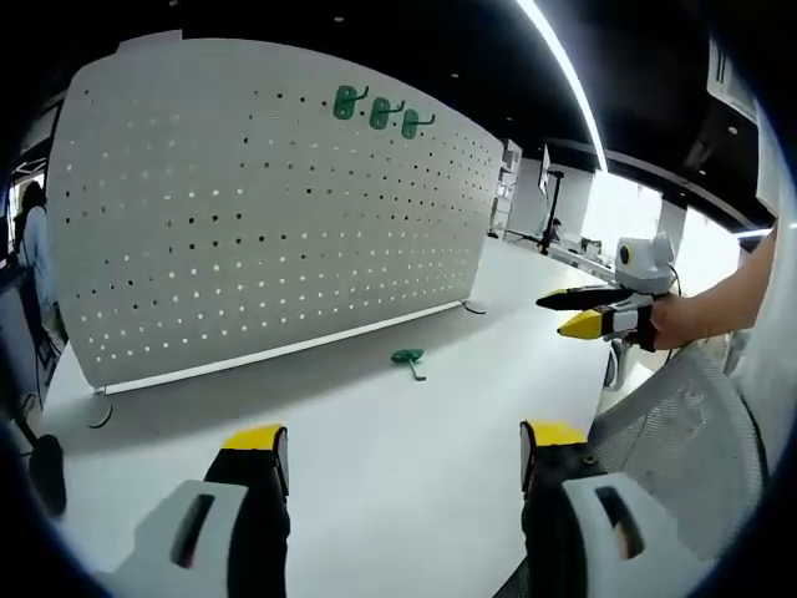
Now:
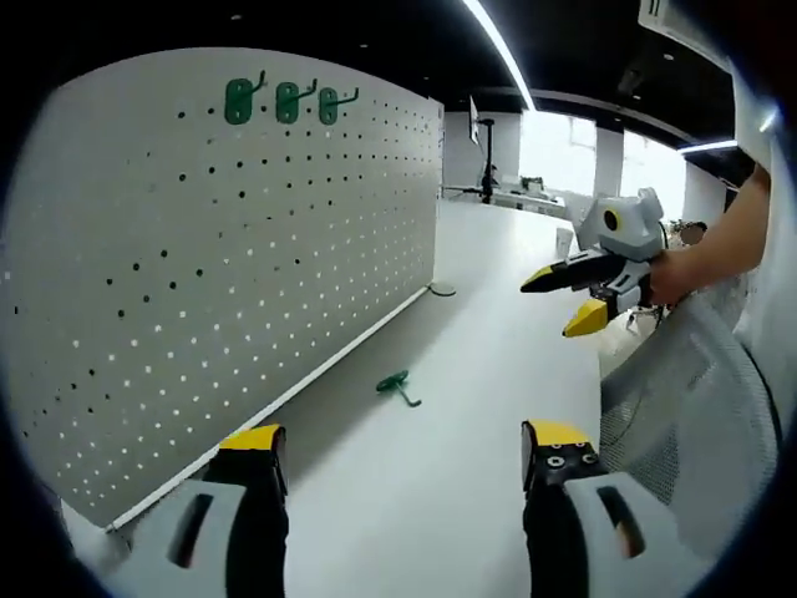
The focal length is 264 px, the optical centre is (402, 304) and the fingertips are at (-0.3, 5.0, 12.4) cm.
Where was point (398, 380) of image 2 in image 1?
[412, 357]
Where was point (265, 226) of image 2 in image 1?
[341, 201]
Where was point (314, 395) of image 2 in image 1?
[332, 350]
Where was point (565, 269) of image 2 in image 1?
[579, 293]
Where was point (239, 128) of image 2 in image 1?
[341, 123]
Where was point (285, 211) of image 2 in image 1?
[359, 196]
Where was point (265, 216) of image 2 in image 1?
[343, 194]
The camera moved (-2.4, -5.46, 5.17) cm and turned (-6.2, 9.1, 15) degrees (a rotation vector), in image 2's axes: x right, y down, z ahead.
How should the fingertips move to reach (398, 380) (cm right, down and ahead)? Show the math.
Match in image 1: (412, 357)
Lens distortion: small
With the camera's turn undone = (412, 357) rotated by (6.2, -9.1, -15) degrees = (380, 329)
Shift in y = 329 − 380 = -51 px
Pixels from centre = 329 − 304 = 25 px
Depth = (focal length × move down − pixels from centre × move ahead) ÷ shift = (264 × (-5.46) − 25 × 5.17) ÷ (-51) = (-1441.44 − 129.25) ÷ (-51) = -1570.69 ÷ (-51) = 30.8 cm
Right of the camera ≈ -0.4 cm
Down from the camera ≈ 9.1 cm
Offset = (right, down, depth) − fingertips = (-0.4, 9.1, 30.8) − (-0.3, 5.0, 12.4) = (-0.1, 4.1, 18.4) cm
Between the fingers? no
